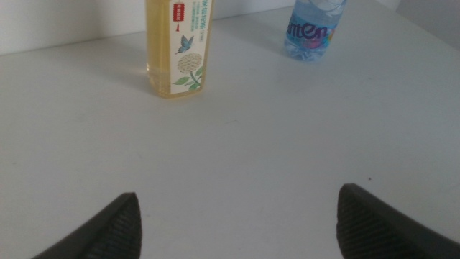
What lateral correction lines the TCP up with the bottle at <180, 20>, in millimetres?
left by 51 mm
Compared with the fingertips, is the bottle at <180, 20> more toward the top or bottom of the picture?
top
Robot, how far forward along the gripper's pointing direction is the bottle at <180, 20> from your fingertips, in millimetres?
229 mm
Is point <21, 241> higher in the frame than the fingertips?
no
